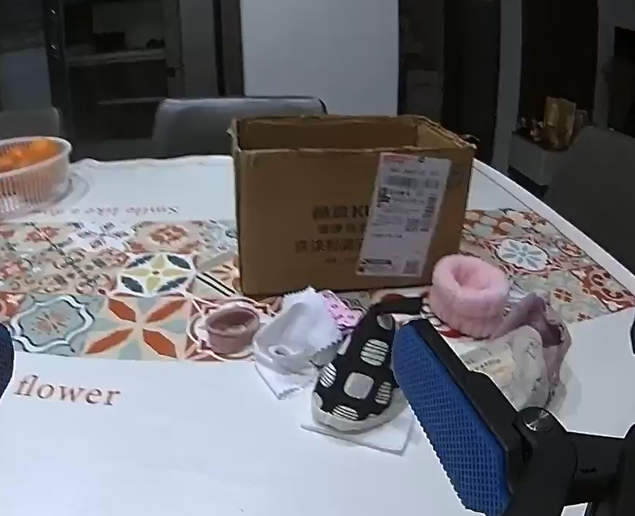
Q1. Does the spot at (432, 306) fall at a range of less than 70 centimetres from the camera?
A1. yes

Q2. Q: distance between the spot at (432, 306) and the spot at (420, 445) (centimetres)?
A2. Somewhere around 15.9 centimetres.

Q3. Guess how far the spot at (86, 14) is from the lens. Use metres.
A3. Close to 3.029 metres.

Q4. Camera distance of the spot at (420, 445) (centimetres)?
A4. It's 30.5 centimetres away.

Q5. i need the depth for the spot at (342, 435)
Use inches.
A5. It's about 12.1 inches away.

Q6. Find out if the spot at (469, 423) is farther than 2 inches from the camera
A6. yes

